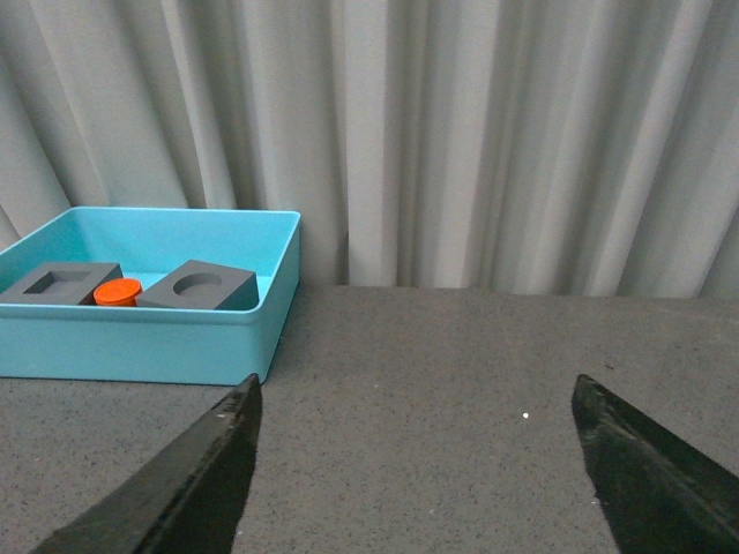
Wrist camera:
Which lies at the greater depth: the spot at pixel 554,162 or the spot at pixel 626,413?
[A] the spot at pixel 554,162
[B] the spot at pixel 626,413
A
Camera-to-spot at pixel 39,517 range?
[A] 29.6 inches
[B] 13.8 inches
[C] 63.7 inches
B
depth of the spot at pixel 193,398
[A] 4.8 inches
[B] 9.3 inches
[C] 2.5 inches
[D] 18.1 inches
D
Looking at this photo, what's the depth of the spot at pixel 99,177?
[A] 23.2 inches
[B] 43.1 inches
A
distance from camera to the spot at pixel 343,53?
[A] 33.9 inches
[B] 12.5 inches
[C] 20.6 inches
C
What's the distance from my viewpoint to the spot at pixel 489,372?
[A] 31.4 inches
[B] 19.5 inches
B
